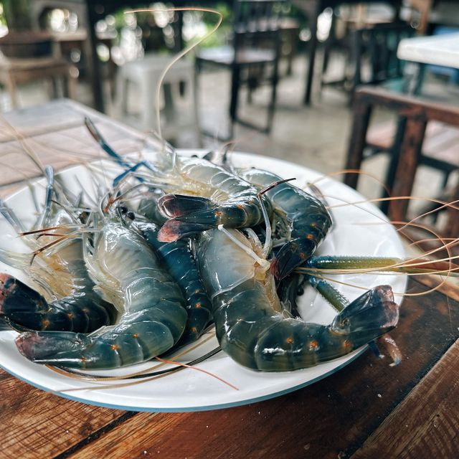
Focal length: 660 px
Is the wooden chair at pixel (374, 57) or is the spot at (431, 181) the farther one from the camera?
The spot at (431, 181)
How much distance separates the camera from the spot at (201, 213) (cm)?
About 95.7 centimetres
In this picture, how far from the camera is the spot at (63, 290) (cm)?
About 103.6 centimetres
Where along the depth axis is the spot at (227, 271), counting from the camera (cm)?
About 96.6 centimetres
